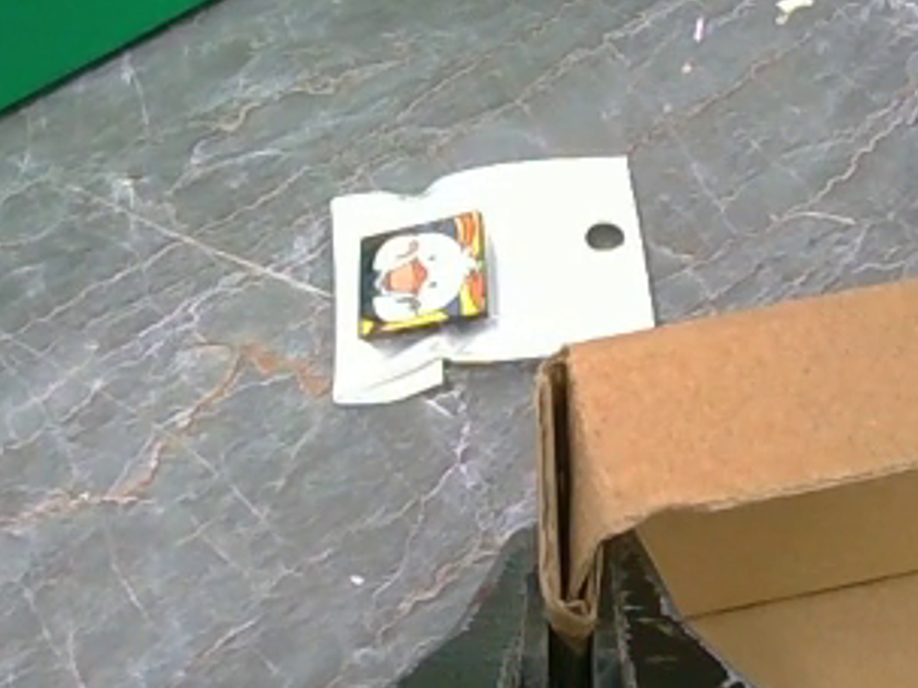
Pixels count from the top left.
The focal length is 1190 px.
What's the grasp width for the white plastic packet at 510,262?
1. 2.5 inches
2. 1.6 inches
1. 2.5 inches
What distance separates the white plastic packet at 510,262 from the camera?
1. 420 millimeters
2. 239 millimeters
2. 239 millimeters
